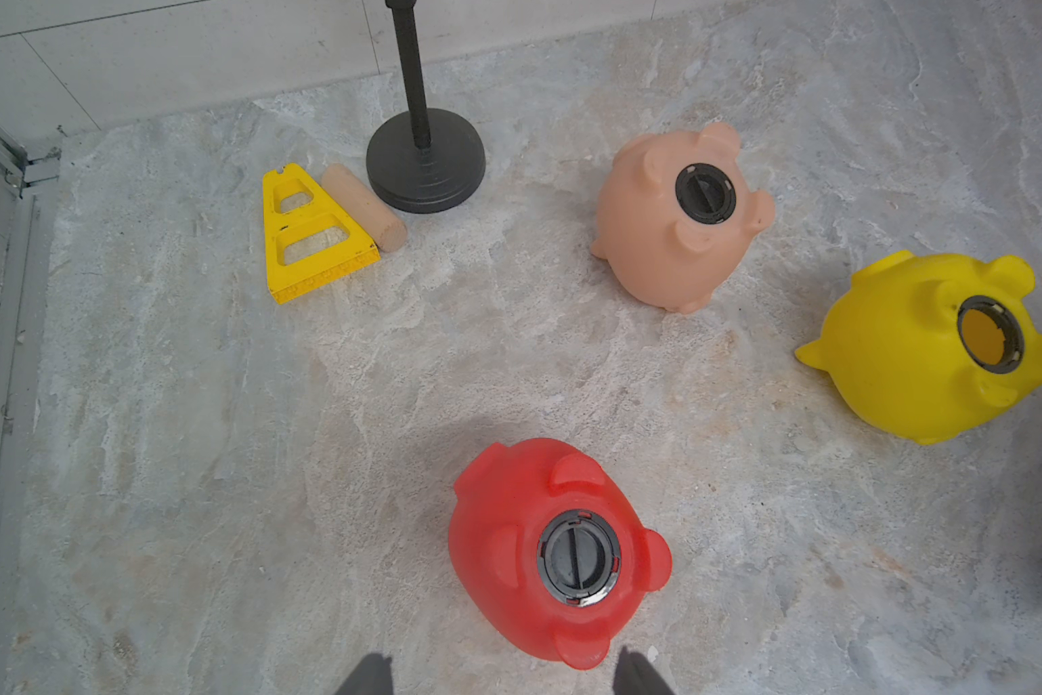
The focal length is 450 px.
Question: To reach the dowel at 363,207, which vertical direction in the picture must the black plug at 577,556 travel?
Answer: up

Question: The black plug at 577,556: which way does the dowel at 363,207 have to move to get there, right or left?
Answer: right

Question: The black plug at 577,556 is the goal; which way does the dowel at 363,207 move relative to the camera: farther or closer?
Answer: closer

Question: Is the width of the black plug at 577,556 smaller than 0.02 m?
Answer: nope

